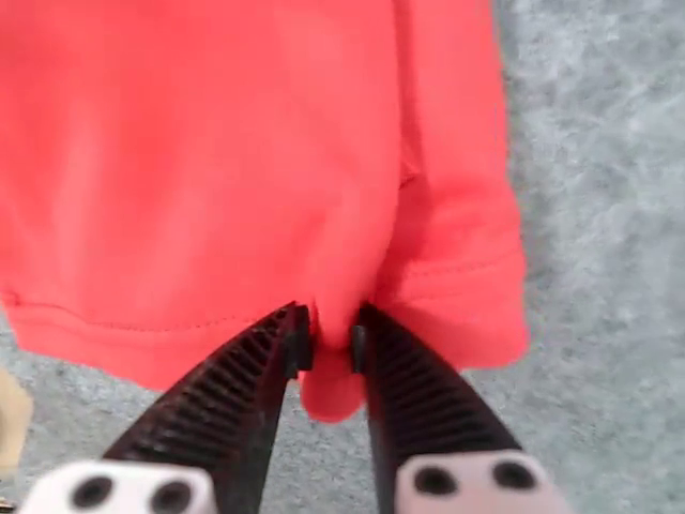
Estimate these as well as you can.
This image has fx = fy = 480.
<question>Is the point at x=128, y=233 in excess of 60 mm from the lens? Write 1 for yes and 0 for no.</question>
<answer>1</answer>
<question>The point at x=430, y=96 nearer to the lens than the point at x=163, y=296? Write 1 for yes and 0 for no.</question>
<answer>1</answer>
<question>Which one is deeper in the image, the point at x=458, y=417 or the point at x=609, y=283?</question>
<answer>point at x=609, y=283</answer>
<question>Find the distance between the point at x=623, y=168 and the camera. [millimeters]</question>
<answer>124</answer>
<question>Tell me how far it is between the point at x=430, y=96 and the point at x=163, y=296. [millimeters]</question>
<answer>97</answer>
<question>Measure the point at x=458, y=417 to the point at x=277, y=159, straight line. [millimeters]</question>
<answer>78</answer>
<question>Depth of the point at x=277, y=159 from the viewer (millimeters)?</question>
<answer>130</answer>
